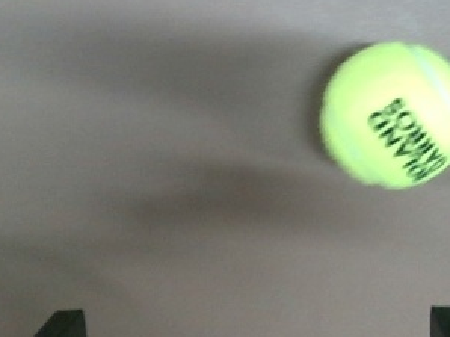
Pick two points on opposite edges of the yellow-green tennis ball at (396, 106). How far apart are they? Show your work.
Physical size ≈ 6.7 cm
Edge pixels: (382, 187), (408, 44)
Size in the image = √((408 − 382)² + (187 − 44)²) = 145 px
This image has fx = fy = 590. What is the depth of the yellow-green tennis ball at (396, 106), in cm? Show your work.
Depth = focal length × physical size / size in the image = 590 × 6.7 / 145 = 27.3 cm
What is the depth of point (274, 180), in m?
0.316
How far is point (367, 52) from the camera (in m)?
0.274
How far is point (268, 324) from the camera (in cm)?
32.5
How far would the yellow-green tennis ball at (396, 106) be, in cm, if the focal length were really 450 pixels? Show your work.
Depth = focal length × physical size / size in the image = 450 × 6.7 / 145 = 20.8 cm
